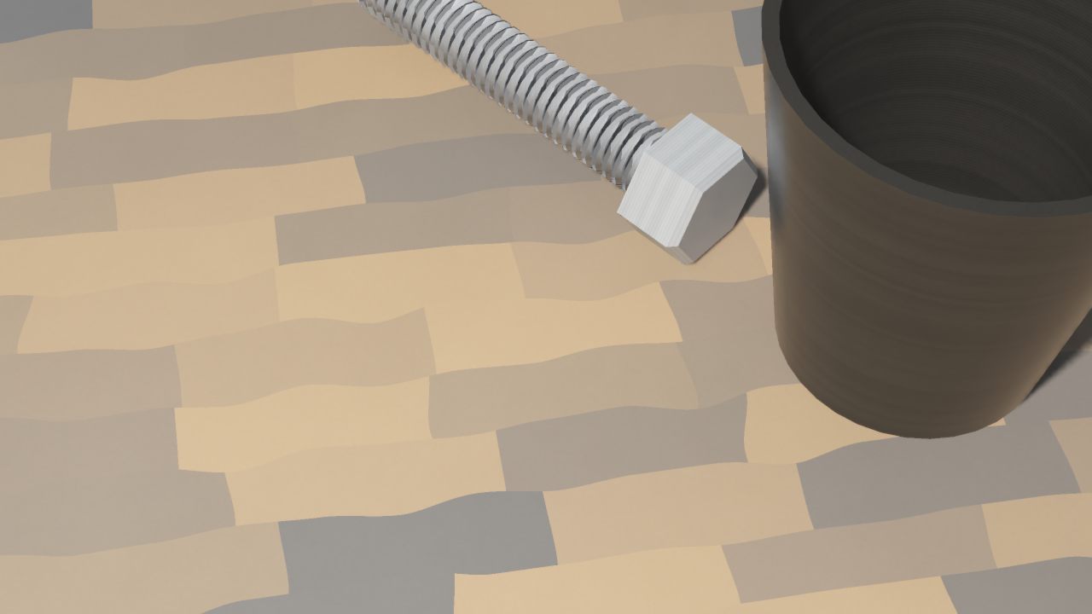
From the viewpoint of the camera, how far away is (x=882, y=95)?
0.354 meters

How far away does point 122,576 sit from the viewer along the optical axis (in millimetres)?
331

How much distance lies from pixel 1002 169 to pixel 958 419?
53 mm

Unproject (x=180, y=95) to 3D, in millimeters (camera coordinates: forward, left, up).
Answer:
(402, 81, 47)

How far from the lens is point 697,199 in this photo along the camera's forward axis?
1.173ft

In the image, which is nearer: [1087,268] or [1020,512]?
[1087,268]

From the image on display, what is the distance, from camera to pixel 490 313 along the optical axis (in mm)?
368

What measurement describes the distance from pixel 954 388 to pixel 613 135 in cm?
8.8

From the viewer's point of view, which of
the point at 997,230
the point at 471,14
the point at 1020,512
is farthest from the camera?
the point at 471,14

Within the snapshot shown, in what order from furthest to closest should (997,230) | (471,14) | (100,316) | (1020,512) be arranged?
(471,14) → (100,316) → (1020,512) → (997,230)

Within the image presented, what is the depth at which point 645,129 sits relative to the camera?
1.223 feet

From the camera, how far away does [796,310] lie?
340 mm

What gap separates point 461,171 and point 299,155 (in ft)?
0.115

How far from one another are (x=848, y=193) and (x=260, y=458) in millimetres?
125

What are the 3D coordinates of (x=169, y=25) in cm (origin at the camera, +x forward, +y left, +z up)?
(41.5, 8.6, 6.4)

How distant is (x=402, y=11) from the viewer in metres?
0.398

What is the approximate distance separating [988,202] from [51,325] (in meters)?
0.187

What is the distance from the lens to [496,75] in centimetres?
38.6

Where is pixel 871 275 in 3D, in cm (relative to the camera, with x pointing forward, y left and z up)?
(30.7, -5.5, 0.5)

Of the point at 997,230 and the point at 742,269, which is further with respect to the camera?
the point at 742,269

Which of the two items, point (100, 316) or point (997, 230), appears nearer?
point (997, 230)

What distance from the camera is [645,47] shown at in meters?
0.413

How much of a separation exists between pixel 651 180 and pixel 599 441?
0.175 ft
